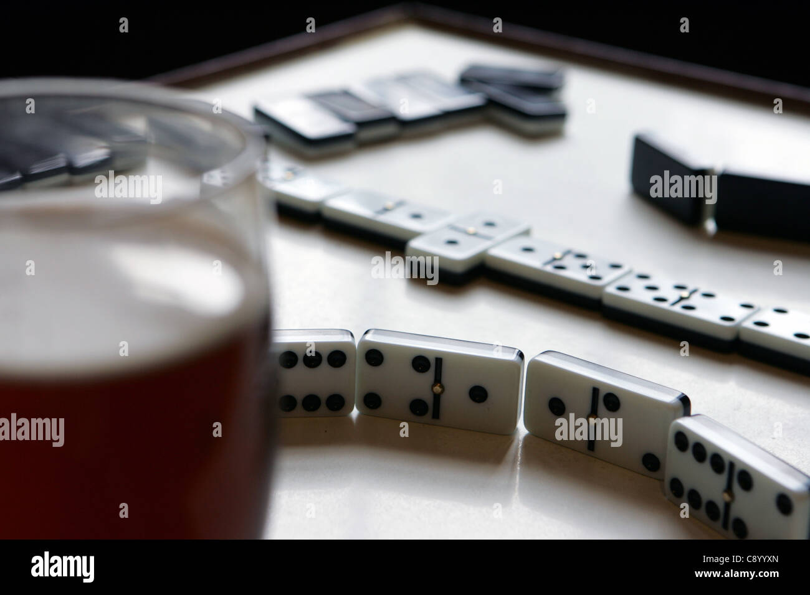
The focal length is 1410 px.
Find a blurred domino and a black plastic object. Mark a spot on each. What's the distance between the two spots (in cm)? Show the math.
Blurred domino: pixel (439, 380), depth: about 42.0 cm
Black plastic object: pixel (670, 179), depth: about 57.6 cm
Difference in the image plane: about 12.3 cm
Depth difference = 57.6 - 42.0 = 15.6 cm
Straight-line distance = sqrt(difference in the image plane^2 + depth difference^2) = sqrt(12.3^2 + 15.6^2) = 19.9 cm
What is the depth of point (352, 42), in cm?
81.9
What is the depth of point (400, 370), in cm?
42.3
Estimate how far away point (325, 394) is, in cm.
42.6
